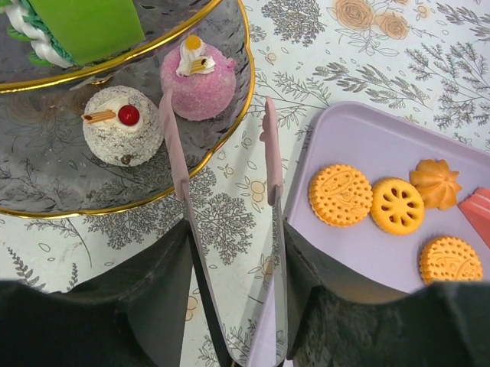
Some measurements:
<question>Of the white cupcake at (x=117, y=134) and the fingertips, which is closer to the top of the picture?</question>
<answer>the white cupcake at (x=117, y=134)</answer>
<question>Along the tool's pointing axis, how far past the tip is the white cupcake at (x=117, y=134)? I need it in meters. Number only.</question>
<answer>0.081</answer>
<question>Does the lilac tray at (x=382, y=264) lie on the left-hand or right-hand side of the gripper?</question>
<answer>right</answer>
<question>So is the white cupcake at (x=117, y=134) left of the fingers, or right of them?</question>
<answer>left</answer>
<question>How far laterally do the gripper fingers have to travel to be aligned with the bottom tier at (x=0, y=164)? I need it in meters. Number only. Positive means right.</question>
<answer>-0.162</answer>
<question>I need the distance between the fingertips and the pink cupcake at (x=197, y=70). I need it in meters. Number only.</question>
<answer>0.119</answer>
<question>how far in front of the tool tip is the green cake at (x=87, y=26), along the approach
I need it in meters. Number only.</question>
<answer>0.031</answer>
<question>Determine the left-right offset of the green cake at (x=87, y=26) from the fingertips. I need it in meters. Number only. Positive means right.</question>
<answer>-0.049</answer>
